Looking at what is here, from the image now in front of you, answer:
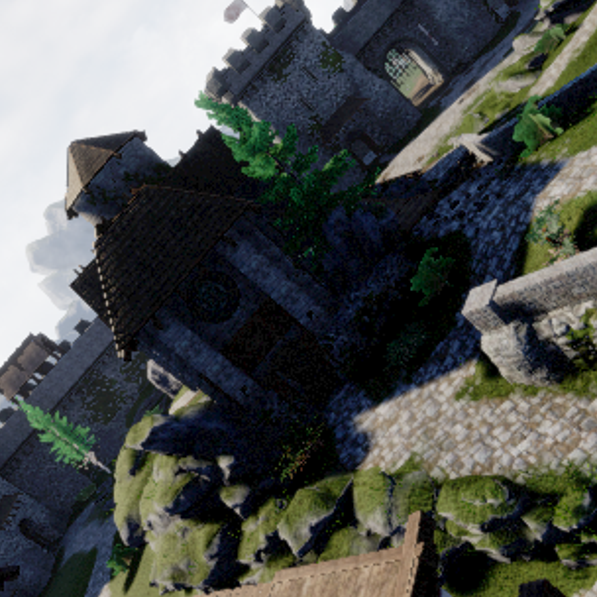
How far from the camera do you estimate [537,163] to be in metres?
20.7

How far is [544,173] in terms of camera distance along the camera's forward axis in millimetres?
19774

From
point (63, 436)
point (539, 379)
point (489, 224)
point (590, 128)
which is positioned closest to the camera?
point (539, 379)

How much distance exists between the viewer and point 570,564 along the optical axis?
14615mm

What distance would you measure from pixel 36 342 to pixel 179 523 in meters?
43.6

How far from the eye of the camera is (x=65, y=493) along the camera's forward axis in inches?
2563

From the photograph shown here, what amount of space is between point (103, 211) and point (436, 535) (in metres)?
24.9

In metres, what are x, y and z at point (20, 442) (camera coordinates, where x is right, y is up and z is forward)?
(-27.69, -14.30, 62.88)

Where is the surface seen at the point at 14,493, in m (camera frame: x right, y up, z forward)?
(-25.83, -17.71, 57.50)

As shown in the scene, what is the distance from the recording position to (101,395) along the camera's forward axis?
63974 millimetres

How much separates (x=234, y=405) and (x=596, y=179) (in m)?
14.7

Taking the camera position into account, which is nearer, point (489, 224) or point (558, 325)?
point (558, 325)

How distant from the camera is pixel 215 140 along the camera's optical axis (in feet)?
115

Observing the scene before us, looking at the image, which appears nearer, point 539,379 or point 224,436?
point 539,379

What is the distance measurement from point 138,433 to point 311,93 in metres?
43.3

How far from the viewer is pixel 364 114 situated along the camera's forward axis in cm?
6065

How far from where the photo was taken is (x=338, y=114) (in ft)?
196

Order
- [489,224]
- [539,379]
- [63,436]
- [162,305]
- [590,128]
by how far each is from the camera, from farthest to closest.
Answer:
[63,436], [162,305], [489,224], [590,128], [539,379]

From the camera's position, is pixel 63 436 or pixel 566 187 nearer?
pixel 566 187

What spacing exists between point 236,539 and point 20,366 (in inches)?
1852

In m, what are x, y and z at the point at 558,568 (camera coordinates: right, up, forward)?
(6.18, -6.40, 14.97)

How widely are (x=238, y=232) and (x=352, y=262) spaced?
450 centimetres

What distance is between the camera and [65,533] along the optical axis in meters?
57.9
